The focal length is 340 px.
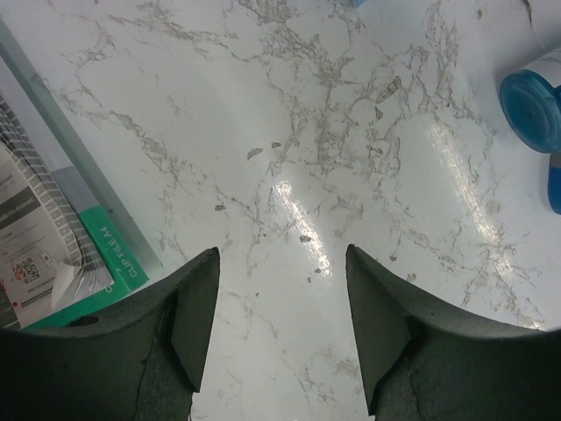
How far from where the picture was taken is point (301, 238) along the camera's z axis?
1.059ft

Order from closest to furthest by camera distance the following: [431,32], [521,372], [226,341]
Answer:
[521,372], [431,32], [226,341]

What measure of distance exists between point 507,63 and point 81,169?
1.282 ft

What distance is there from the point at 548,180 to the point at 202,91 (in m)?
0.305

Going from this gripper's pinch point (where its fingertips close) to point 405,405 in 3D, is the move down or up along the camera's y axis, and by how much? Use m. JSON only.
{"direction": "down", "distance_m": 0.026}

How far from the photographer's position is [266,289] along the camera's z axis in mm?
339

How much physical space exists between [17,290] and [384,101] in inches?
14.39

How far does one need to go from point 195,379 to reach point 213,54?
27.1cm

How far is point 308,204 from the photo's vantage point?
12.41 inches

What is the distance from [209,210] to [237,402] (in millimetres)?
213

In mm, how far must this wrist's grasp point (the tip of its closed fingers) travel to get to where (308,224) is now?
172

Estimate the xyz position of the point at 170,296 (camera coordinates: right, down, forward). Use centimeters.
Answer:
(-3.1, 2.3, 9.2)

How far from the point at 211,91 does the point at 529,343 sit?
1.005 ft

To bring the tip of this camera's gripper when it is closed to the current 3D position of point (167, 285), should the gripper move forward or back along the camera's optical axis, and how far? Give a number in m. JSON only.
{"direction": "back", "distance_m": 0.049}

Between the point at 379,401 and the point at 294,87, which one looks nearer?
the point at 379,401

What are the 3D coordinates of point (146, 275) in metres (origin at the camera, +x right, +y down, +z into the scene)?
(-0.131, 0.060, 0.323)

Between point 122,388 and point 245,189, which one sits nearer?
point 122,388

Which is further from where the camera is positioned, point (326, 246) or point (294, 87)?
point (326, 246)

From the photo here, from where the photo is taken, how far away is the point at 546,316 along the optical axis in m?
0.308

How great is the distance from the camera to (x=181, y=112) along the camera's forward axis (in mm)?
313

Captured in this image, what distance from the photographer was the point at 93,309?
0.314m

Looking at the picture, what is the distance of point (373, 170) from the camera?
0.989 feet

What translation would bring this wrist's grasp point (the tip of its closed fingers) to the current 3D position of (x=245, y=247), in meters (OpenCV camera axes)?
(-0.037, 0.016, 0.183)

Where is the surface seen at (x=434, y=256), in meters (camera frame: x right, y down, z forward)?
(0.135, 0.041, 0.310)

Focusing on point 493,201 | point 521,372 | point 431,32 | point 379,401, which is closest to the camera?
point 521,372

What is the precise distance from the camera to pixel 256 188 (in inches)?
12.54

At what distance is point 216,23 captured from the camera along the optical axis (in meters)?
0.293
